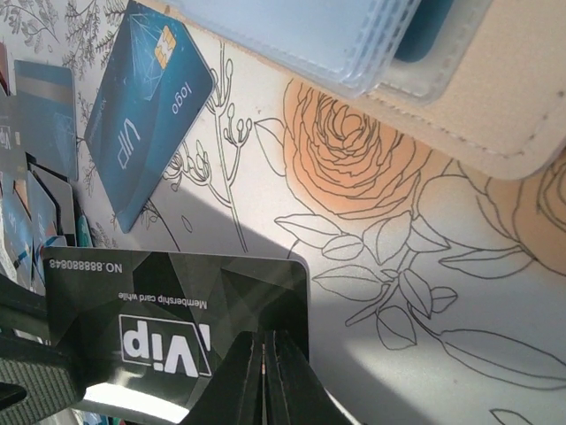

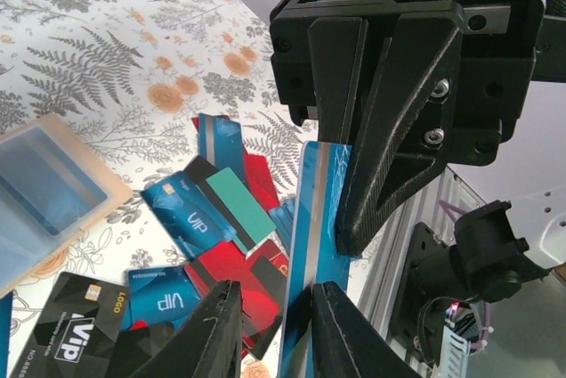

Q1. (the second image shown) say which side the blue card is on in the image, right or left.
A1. Left.

